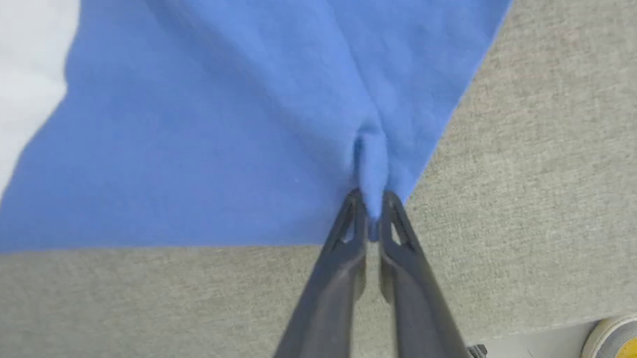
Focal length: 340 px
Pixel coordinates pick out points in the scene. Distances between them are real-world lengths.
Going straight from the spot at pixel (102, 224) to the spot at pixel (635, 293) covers 200 millimetres.
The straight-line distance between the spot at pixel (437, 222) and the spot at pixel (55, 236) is 137 millimetres.
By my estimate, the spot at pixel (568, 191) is 115 millimetres from the camera.
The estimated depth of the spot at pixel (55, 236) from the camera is 131 millimetres.
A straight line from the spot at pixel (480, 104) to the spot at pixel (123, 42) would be 119 millimetres long.
